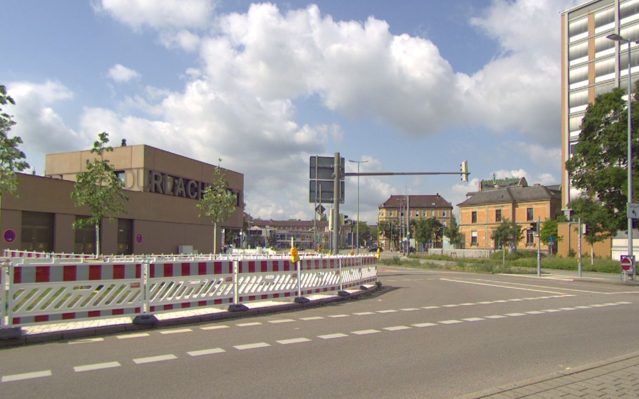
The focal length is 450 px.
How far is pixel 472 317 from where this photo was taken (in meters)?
8.79

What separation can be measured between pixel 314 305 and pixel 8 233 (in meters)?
16.5

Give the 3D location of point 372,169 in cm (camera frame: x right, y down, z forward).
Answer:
(280, -149, 2417)

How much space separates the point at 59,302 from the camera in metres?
10.2

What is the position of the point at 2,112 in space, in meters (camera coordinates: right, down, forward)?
(-7.77, -2.06, 10.54)

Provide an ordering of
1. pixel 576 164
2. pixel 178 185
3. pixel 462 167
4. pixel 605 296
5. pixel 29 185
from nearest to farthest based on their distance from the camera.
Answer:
pixel 605 296 → pixel 29 185 → pixel 462 167 → pixel 178 185 → pixel 576 164

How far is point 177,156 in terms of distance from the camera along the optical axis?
3133 cm

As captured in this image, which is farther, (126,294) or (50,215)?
(50,215)

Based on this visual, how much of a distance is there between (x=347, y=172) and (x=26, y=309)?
55.8ft

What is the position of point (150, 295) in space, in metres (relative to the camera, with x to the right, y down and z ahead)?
(-4.78, 2.60, 12.20)

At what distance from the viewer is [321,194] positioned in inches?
926

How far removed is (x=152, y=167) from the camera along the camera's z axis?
94.6 ft

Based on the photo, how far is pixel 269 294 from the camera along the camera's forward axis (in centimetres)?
1045

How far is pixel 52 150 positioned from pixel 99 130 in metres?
17.9

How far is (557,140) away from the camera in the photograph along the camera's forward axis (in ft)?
246

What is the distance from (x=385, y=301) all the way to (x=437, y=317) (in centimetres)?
284

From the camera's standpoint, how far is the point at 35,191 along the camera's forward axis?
20.8 m

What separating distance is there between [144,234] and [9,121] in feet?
58.4

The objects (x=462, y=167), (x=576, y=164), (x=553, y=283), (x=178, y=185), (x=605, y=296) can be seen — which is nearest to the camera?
(x=605, y=296)

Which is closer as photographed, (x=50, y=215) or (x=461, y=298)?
(x=461, y=298)

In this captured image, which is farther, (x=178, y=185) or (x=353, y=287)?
(x=178, y=185)

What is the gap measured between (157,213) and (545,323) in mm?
25633

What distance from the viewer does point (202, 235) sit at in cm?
3387
